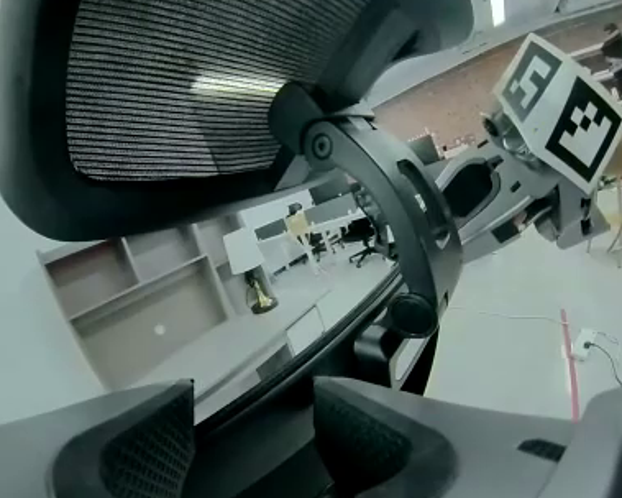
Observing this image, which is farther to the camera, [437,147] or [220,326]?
[437,147]

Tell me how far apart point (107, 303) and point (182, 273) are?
345 mm

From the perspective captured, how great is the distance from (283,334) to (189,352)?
40.5 centimetres

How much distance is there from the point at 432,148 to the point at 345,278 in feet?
5.818

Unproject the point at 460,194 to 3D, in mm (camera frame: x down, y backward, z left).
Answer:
(-54, -240, -151)

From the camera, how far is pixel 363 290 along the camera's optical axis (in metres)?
2.666

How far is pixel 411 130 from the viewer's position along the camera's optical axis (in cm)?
492.4

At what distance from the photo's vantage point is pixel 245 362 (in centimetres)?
72.5

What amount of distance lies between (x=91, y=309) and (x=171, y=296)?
34.0cm

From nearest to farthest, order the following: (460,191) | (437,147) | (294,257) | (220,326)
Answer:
(460,191), (220,326), (437,147), (294,257)

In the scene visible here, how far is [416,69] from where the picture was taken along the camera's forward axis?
13.548 ft

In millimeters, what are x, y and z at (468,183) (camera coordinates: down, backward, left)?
(-64, -231, -156)

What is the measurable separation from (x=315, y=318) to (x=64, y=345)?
1.001 m

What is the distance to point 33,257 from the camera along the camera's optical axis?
554mm

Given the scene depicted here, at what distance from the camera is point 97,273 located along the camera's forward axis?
70.4cm

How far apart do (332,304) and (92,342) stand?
2.185 m

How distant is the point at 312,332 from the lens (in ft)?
3.336

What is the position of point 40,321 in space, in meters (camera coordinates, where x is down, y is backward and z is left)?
(0.254, -0.534, 0.950)

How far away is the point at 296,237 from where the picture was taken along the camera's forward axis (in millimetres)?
3905

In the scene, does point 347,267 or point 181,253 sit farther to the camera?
point 347,267

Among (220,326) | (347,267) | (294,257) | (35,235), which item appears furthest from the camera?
(294,257)

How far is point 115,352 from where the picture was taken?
72.3cm
